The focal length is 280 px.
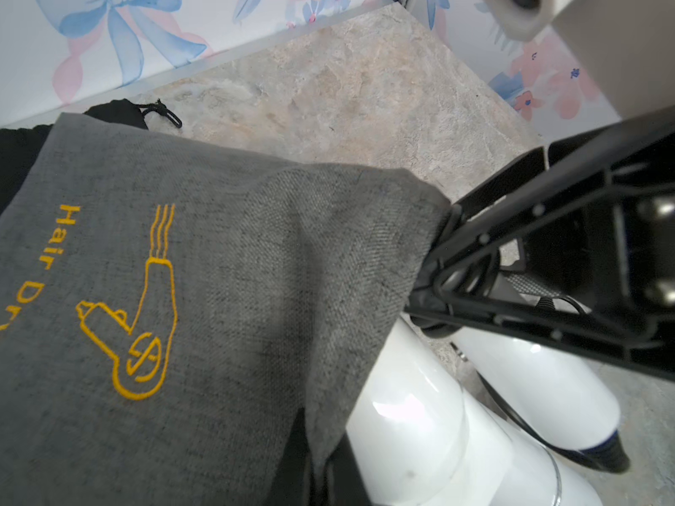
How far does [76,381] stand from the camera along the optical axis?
12.0 centimetres

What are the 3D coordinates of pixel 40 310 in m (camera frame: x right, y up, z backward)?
(-0.154, -0.028, -0.135)

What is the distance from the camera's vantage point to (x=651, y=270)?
8.1 cm

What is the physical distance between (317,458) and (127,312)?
119 millimetres

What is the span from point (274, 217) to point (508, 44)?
0.603m

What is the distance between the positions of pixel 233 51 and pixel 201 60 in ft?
0.153

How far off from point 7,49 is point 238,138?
22.1 centimetres

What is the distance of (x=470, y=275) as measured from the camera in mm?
100

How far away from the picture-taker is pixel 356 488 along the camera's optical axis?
0.061 meters

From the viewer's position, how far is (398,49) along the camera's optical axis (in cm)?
48.7

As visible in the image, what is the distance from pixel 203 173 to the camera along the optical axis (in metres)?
0.154

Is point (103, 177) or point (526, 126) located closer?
point (103, 177)

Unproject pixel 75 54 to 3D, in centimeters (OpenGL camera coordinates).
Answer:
(-28.6, 20.4, -29.2)

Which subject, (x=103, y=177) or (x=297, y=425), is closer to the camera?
(x=297, y=425)

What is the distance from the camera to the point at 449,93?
0.475 m

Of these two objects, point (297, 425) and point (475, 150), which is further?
point (475, 150)

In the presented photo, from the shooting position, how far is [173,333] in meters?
0.125

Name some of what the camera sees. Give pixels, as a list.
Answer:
- white dryer (409, 421)
